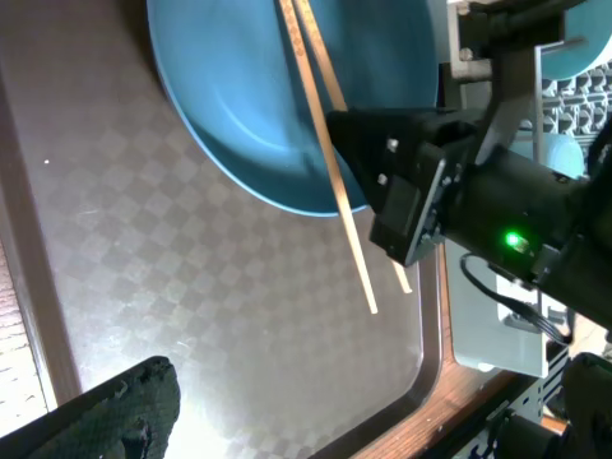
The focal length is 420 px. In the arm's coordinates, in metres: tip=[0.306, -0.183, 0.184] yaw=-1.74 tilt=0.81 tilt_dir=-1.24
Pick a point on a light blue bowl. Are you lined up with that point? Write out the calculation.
Light blue bowl: at (225, 55)
Going straight down, the gripper lands at: (140, 262)
Offset right in the picture ~ 0.051 m
Offset up in the picture ~ 0.123 m
Picture right, in the arm's axes = (cos(yaw), sin(yaw)) = (cos(-1.74), sin(-1.74)) = (-0.168, -0.986)
Picture up, in the arm's axes = (-sin(yaw), cos(yaw)) = (0.986, -0.168)
Move = offset right * picture right + offset up * picture up = 0.051 * (-0.168, -0.986) + 0.123 * (0.986, -0.168) = (0.113, -0.071) m
Target = tip + move = (0.306, -0.183) + (0.113, -0.071) = (0.419, -0.254) m
Length of the move = sqrt(0.113**2 + (-0.071)**2) = 0.133 m
Lined up (within 0.02 m)? 0.133 >= 0.02, so no
